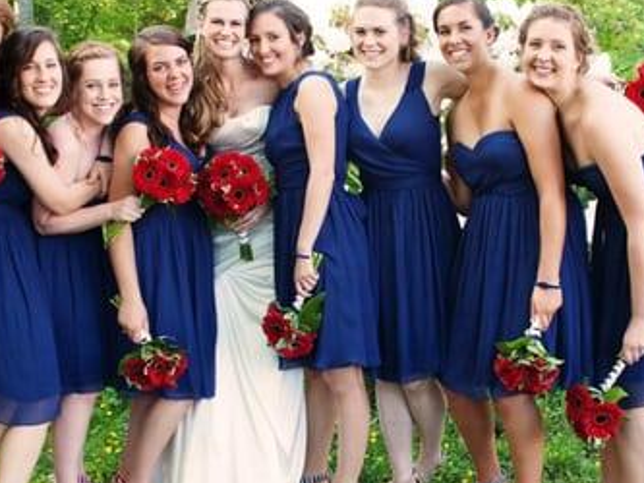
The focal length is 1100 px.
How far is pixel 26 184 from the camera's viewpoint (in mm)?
4003

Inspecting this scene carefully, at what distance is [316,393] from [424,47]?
200 cm

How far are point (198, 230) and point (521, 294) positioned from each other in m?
1.30

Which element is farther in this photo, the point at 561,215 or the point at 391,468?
the point at 391,468

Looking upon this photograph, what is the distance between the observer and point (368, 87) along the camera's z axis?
4.53 metres

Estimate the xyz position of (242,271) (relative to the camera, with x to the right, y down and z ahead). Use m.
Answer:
(-0.33, 0.13, 4.58)

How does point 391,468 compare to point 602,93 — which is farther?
point 391,468

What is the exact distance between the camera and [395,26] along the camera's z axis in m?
4.39

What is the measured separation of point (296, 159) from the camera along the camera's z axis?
174 inches

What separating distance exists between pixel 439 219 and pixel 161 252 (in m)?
1.13

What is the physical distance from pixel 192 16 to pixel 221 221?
31.7 ft

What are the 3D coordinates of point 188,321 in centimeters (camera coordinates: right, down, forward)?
(-53, 32, 437)

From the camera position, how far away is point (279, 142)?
441 cm

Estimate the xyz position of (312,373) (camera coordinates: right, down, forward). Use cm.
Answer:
(-4, 56, 467)

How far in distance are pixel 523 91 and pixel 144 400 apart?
1.95 meters

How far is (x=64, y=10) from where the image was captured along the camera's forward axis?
1864cm

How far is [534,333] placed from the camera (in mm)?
4042

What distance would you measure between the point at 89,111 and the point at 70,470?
1.44m

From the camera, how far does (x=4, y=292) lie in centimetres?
394

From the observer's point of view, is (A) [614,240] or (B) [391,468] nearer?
(A) [614,240]

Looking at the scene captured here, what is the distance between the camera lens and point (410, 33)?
448cm
